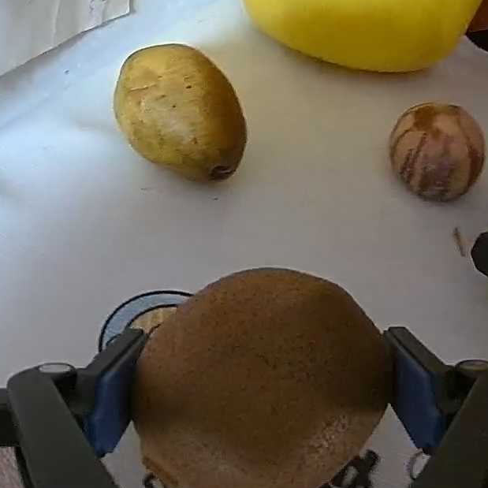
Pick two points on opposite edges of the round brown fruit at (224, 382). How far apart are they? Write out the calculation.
Real size ~ 5.5 cm
Edge pixels: (134, 381), (391, 386)
Apparent size = sqrt((391 - 134)**2 + (386 - 381)**2) = 257 px
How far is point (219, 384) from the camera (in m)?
0.110
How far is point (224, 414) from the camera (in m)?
0.108
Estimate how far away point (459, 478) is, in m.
0.065
